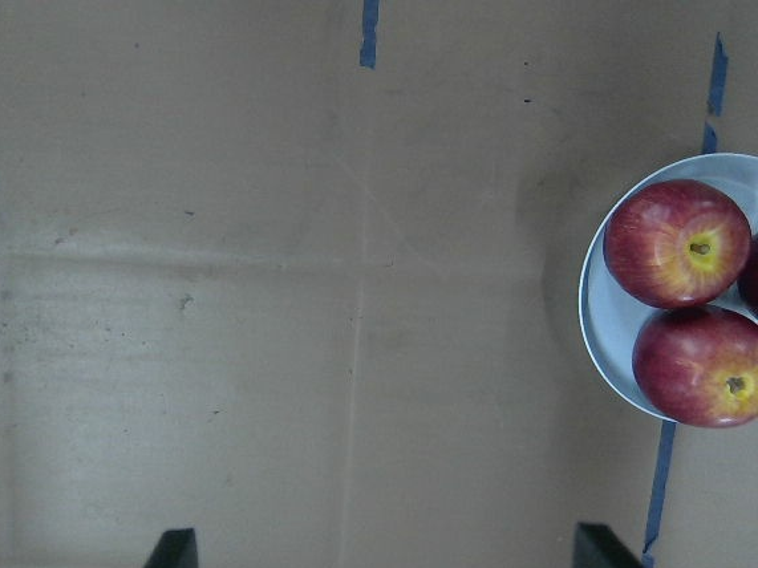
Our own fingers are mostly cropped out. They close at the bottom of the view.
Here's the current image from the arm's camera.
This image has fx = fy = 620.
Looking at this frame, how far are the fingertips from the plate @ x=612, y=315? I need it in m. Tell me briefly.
Estimated at 0.321 m.

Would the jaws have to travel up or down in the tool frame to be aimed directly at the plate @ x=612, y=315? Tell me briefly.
The gripper should go up.

